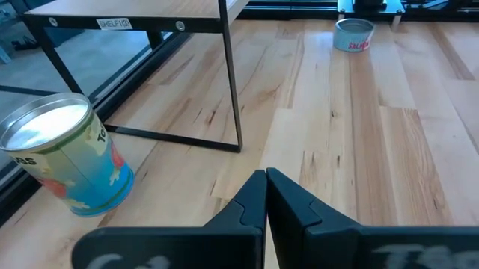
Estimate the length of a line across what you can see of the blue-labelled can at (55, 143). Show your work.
Actual size ≈ 11.5 cm
Opposite edges: (30, 102), (100, 214)
Apparent size = sqrt((100 - 30)^2 + (214 - 102)^2) = 132 px
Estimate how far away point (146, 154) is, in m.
0.286
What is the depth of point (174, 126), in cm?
31.7
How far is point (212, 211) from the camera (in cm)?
22.8
